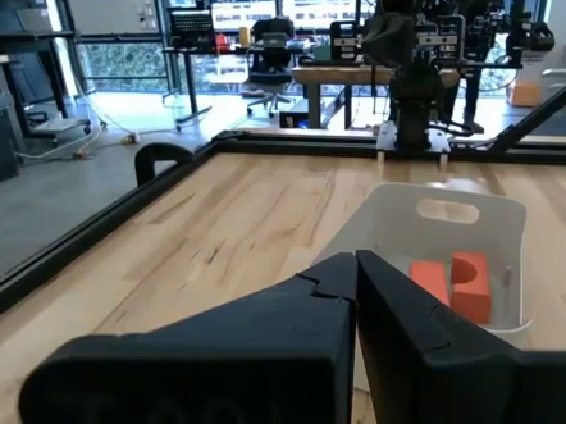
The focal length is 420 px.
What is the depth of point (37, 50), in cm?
370.5
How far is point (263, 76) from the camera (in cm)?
399.7
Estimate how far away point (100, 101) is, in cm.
494.7
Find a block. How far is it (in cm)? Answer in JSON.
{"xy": [470, 276], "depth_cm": 36.2}
